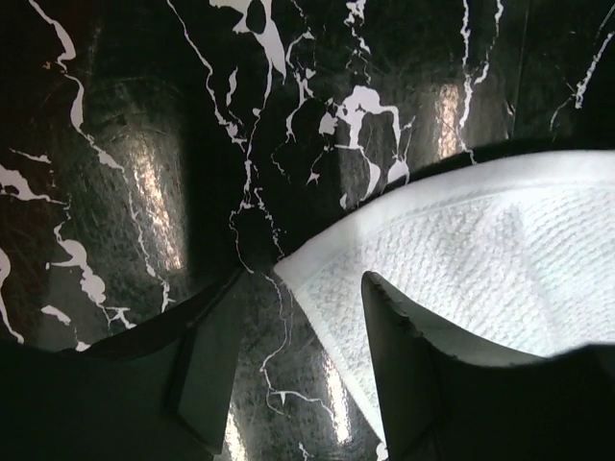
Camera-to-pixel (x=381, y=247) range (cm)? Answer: 15.9
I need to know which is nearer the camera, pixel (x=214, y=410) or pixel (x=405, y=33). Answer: pixel (x=214, y=410)
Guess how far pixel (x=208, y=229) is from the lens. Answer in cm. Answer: 14.4
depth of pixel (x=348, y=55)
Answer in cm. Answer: 12.7
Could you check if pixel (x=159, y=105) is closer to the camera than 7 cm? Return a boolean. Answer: false
